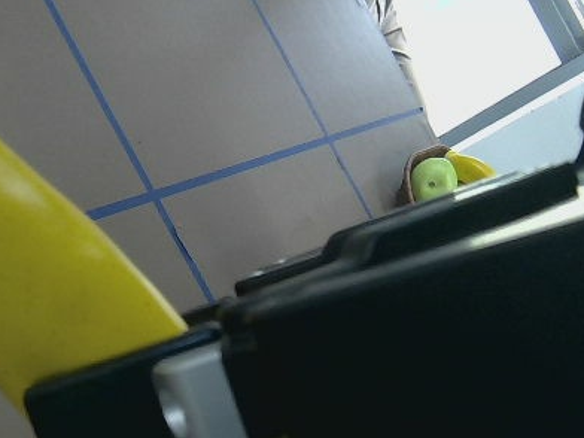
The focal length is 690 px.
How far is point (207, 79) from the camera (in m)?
0.828
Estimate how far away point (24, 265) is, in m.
0.125
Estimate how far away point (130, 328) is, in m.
0.125
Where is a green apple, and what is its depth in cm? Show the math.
Position in the image: (434, 178)
Opposite edges: (411, 185), (455, 170)
Size in the image = sqrt((455 - 411)^2 + (185 - 170)^2) = 46 px
Physical size: about 6.9 cm
Distance from the camera = focal length * physical size / size in the image = 690 * 6.9 / 46 = 103.5 cm
